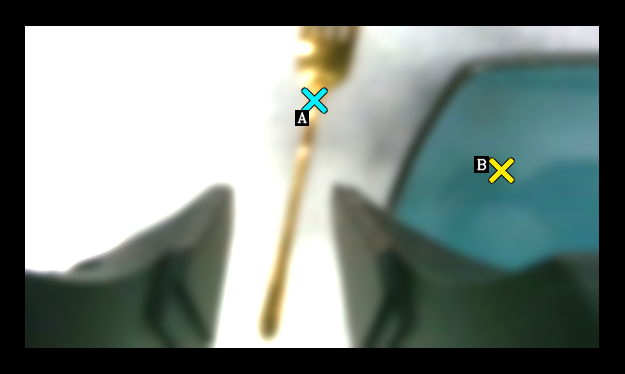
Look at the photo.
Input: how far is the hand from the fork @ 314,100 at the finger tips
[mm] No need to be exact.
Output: 45 millimeters
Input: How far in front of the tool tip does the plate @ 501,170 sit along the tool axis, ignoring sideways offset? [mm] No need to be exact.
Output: 7 millimeters
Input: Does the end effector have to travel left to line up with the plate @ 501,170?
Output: no
